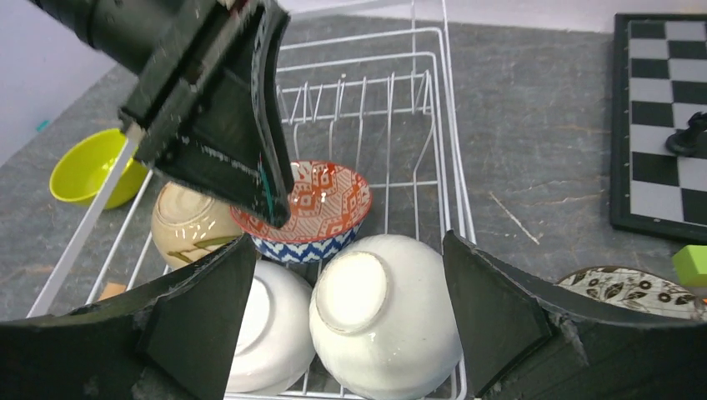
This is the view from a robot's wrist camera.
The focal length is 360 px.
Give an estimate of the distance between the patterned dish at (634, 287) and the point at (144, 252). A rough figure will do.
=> 45 cm
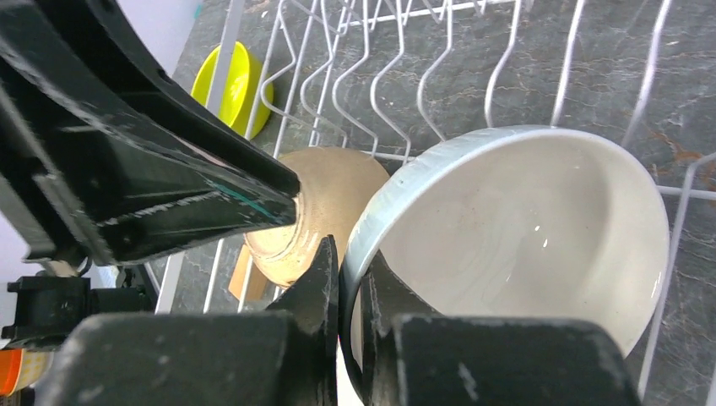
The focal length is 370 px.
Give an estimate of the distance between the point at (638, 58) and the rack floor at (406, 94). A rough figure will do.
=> 15 cm
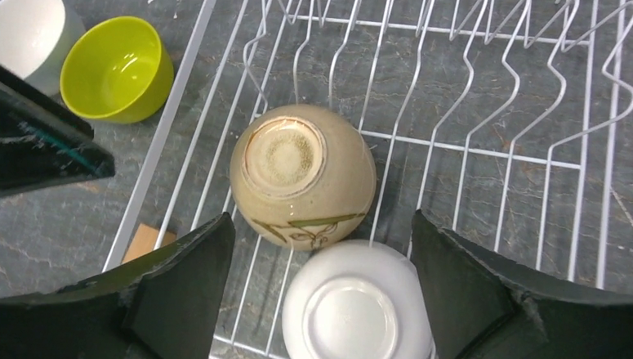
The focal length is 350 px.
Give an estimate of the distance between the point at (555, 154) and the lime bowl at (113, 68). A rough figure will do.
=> 45 cm
